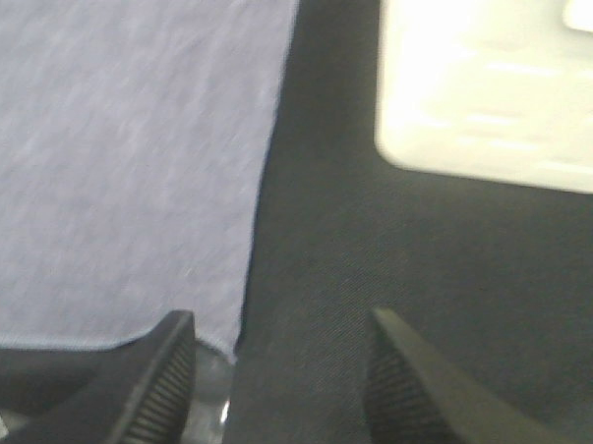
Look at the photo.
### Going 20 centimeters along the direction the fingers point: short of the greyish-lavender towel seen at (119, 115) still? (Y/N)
Y

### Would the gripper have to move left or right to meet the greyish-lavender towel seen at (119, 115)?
The answer is left.

